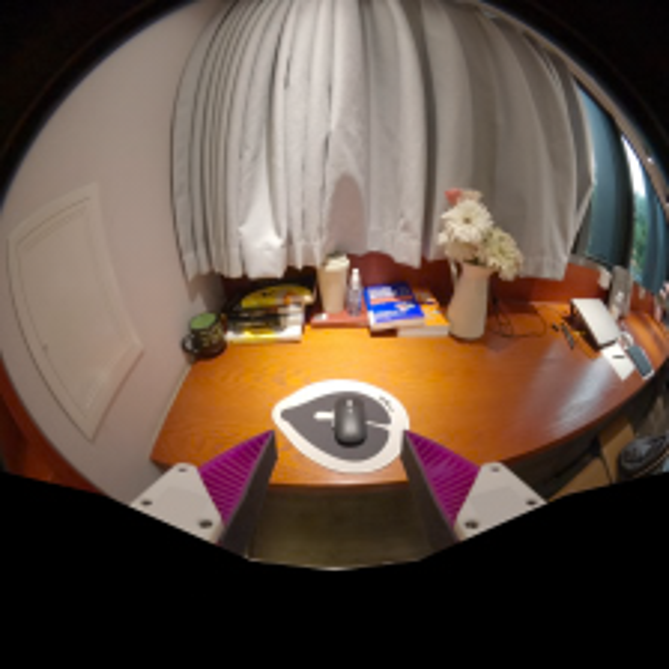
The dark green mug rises 10 cm from the tabletop.
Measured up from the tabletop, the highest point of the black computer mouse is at 4 cm.
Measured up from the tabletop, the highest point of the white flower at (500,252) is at 31 cm.
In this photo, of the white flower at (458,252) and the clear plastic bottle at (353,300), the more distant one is the clear plastic bottle.
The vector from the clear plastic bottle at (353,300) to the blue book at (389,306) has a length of 11 cm.
